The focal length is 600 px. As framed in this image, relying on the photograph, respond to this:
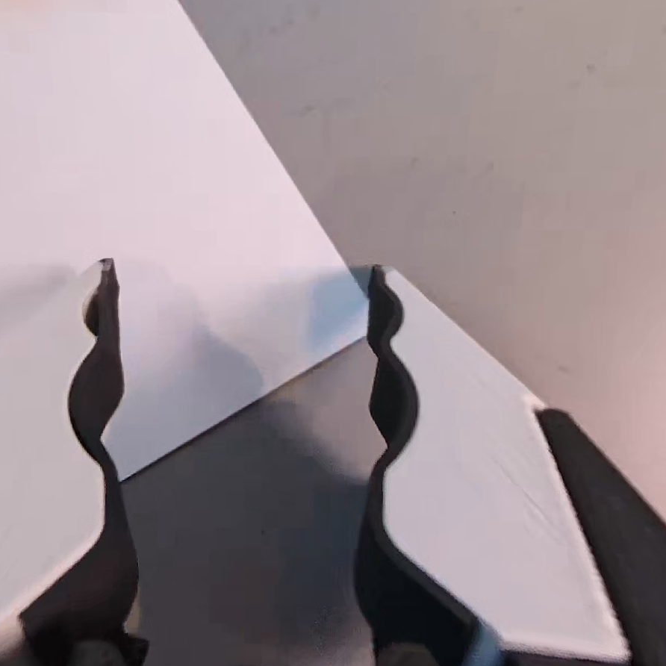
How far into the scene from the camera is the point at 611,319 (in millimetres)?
156

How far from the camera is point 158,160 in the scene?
162 mm

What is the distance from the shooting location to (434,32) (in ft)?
0.545

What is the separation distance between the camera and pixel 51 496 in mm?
73

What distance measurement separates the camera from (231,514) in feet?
0.493

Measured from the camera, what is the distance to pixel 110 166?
16.2 cm

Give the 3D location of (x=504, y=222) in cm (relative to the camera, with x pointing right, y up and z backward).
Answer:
(4.1, 2.8, -16.0)

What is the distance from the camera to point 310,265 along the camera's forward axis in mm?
158

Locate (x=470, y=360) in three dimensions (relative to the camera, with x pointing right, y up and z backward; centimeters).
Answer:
(2.2, -0.4, -10.7)

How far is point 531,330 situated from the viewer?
0.156 m

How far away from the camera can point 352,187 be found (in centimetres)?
16.1

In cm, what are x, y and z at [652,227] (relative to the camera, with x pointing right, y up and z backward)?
(7.5, 2.6, -15.9)
